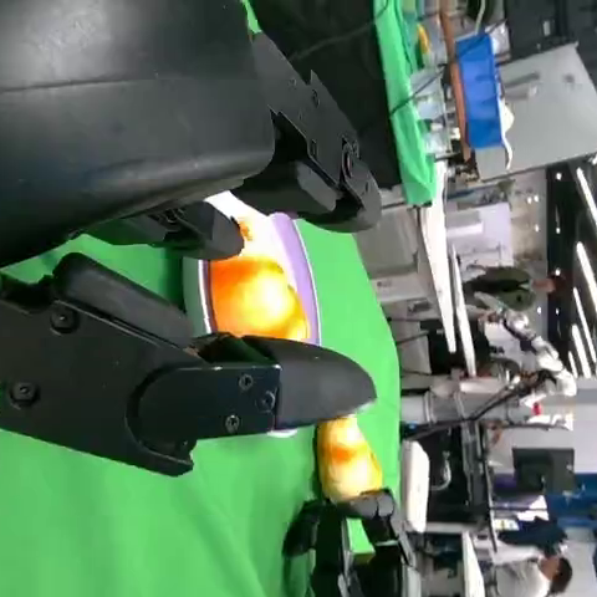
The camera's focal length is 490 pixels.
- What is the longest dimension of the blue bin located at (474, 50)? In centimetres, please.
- around 23.8 centimetres
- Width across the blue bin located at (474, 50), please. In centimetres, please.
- About 6.9 centimetres.
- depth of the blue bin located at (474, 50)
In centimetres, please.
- The depth is 101.1 centimetres.
